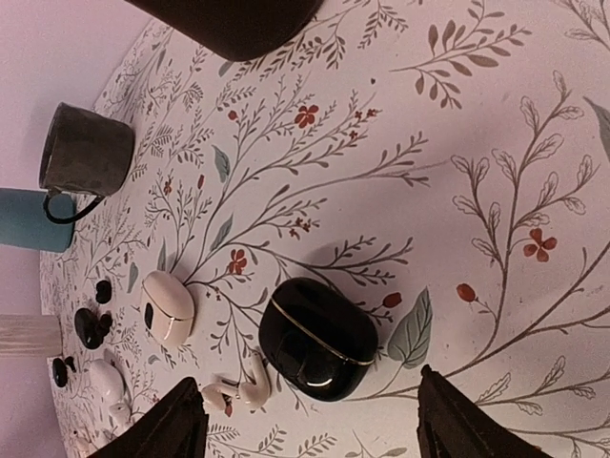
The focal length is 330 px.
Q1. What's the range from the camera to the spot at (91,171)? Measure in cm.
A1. 27 cm.

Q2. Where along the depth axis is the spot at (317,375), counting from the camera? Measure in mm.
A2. Close to 119 mm.

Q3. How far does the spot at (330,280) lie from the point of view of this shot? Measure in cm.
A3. Roughly 15 cm from the viewpoint.

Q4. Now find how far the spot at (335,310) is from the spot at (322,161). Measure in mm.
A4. Best guess: 72 mm.

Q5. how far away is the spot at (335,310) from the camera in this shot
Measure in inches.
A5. I'd estimate 5 in.

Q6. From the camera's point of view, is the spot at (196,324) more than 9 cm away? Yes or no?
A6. yes

